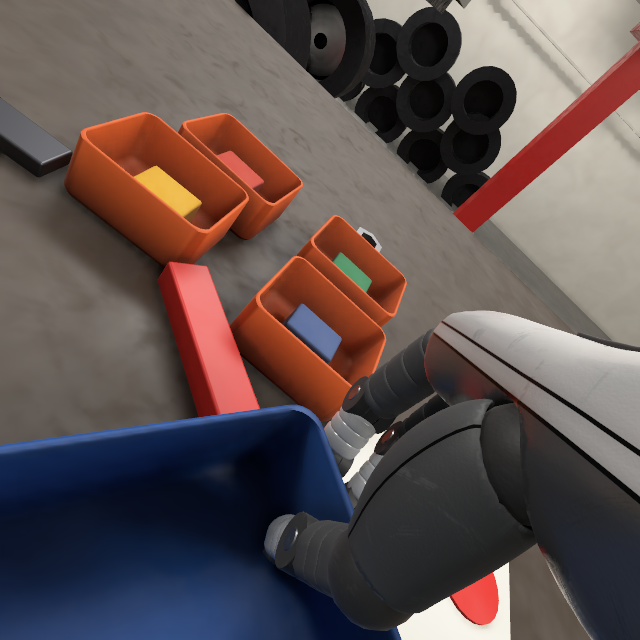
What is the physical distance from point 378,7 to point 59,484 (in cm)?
576.4

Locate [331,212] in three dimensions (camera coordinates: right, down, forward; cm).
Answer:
(1.3, -12.3, 50.1)

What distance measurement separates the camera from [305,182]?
0.505 metres

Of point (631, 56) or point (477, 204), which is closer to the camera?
point (631, 56)

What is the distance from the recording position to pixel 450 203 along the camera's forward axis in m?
4.619

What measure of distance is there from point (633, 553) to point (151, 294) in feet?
0.872

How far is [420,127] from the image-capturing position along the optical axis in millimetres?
4260

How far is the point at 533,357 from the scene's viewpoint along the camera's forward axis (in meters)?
0.085

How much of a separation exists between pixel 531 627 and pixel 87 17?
2.101 ft

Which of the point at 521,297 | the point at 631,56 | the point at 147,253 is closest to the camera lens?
the point at 147,253

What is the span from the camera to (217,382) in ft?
0.782

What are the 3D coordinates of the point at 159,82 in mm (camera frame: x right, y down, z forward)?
(-159, -236, 433)

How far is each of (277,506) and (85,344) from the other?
0.445 feet

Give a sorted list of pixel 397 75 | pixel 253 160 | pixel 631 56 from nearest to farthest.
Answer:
pixel 253 160 → pixel 631 56 → pixel 397 75

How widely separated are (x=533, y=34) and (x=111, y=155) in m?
5.466

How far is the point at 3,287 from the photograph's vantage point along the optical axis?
0.714 ft

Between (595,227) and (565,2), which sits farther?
(595,227)

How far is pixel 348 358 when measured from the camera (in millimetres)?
349

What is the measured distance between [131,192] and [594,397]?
0.265 m

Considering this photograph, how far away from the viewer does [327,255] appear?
424 mm

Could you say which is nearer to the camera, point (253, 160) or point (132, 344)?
point (132, 344)

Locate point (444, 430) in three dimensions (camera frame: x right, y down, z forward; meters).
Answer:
(0.024, 0.021, 0.084)

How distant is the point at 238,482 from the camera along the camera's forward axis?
165mm
